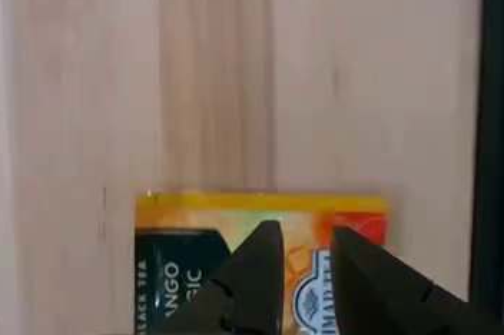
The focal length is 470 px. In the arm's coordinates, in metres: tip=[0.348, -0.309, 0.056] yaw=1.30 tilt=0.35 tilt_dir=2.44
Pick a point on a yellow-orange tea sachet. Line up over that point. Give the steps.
Yellow-orange tea sachet: pixel (302, 262)
Going straight down, the gripper lands at: (281, 218)
Error right in the image: about 0.006 m
Error up in the image: about -0.015 m
Image right, in the arm's axes = (cos(yaw), sin(yaw)) = (cos(1.30), sin(1.30)) = (0.267, 0.964)
Image up, in the arm's axes = (-sin(yaw), cos(yaw)) = (-0.964, 0.267)
Move = error right * image right + error up * image up = 0.006 * (0.267, 0.964) + (-0.015) * (-0.964, 0.267) = (0.016, 0.002) m
Goal = tip + move = (0.348, -0.309) + (0.016, 0.002) = (0.364, -0.307) m
Distance to move = sqrt(0.016^2 + 0.002^2) = 0.016 m
Lined up already (within 0.02 m)? 0.016 < 0.02, so yes
